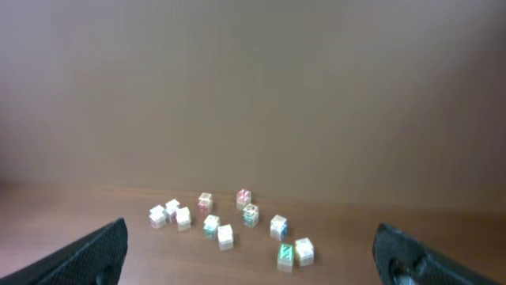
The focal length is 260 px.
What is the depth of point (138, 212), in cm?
70.5
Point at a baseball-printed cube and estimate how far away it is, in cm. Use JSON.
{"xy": [278, 222], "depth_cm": 61.1}
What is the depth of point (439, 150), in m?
0.607
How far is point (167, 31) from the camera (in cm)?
58.2
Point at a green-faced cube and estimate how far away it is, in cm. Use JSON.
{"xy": [285, 253], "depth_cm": 52.8}
